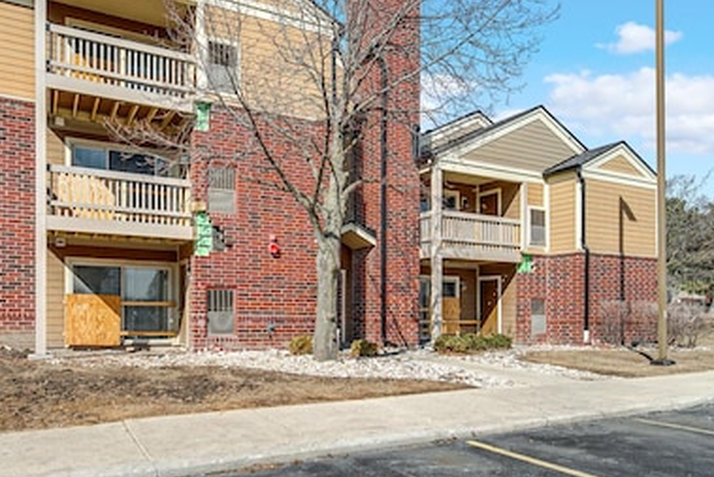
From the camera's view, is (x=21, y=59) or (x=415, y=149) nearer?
(x=21, y=59)

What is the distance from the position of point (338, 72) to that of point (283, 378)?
7746 mm

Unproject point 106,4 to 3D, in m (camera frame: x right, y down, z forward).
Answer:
(-6.36, -5.92, 15.28)

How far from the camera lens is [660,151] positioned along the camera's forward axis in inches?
572

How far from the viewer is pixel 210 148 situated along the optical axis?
14.9 metres

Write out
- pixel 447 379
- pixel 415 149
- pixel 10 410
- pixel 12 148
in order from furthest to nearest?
pixel 415 149
pixel 12 148
pixel 447 379
pixel 10 410

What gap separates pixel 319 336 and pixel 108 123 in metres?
7.25

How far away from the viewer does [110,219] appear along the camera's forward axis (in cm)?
1394

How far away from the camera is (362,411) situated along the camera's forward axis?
27.9 feet

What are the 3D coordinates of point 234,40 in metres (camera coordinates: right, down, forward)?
(-3.03, -4.87, 15.12)

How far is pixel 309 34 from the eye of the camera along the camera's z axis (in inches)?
579

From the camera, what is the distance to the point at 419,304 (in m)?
18.2

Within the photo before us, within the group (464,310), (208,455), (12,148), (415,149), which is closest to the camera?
(208,455)

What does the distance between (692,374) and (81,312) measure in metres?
13.3

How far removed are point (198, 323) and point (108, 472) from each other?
8.93 m

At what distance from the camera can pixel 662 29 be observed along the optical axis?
561 inches

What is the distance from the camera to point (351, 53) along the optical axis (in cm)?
1350

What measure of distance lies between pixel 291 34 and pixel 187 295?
6924 millimetres

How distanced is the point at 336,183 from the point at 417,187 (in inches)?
180

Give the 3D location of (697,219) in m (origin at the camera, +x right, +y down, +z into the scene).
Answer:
(20.08, -1.16, 39.24)

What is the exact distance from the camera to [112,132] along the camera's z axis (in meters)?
15.4

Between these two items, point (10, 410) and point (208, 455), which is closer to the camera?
point (208, 455)

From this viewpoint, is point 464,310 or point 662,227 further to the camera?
point 464,310
